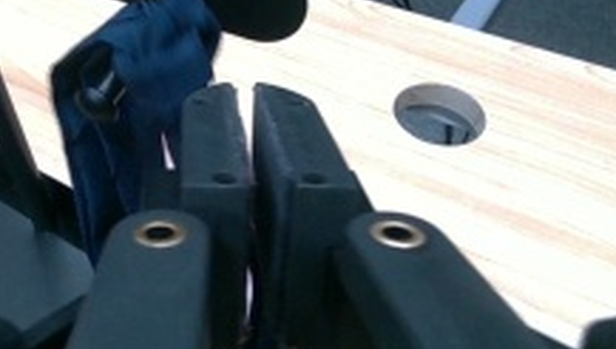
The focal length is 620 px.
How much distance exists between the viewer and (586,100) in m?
0.38

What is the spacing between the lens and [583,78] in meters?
0.39

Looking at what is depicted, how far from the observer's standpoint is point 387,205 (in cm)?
32.0

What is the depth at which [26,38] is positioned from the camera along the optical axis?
1.253ft

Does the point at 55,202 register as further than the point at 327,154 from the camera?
Yes

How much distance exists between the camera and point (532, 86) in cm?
38.4

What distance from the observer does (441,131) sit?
1.211 ft

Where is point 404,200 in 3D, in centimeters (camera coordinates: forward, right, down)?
(32.3, 4.6, 1.2)

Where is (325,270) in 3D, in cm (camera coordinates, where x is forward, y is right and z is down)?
(8.3, 0.2, 1.2)

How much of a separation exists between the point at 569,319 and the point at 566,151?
9.9cm

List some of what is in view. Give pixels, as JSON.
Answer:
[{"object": "cloth strap", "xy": [140, 78]}]

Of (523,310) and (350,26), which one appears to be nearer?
(523,310)

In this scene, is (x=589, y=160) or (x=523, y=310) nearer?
(x=523, y=310)

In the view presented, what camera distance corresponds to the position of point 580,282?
304 millimetres

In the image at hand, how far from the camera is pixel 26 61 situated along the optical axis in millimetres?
369

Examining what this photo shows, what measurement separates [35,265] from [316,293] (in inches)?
9.15

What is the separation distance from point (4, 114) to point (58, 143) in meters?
0.11

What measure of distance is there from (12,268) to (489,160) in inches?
9.70
